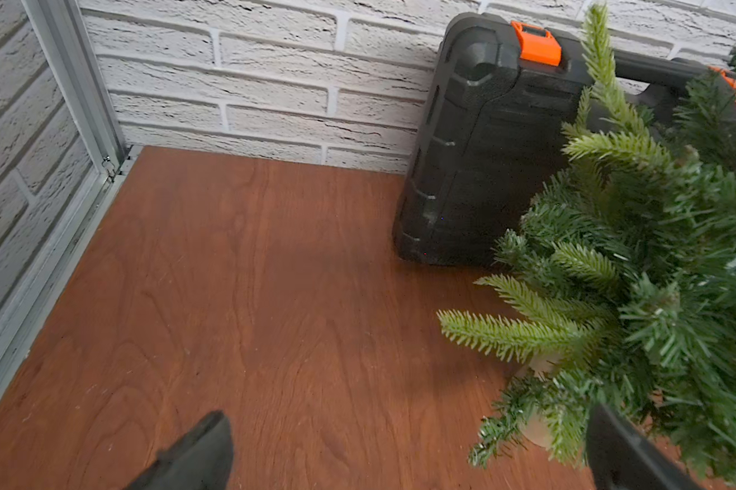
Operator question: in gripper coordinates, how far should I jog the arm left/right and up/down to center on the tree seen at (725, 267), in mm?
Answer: Right 179 mm, then down 37 mm.
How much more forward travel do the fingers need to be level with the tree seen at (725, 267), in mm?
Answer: 114 mm.
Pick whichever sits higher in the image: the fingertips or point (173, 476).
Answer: The fingertips.
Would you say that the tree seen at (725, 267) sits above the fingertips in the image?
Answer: Yes.
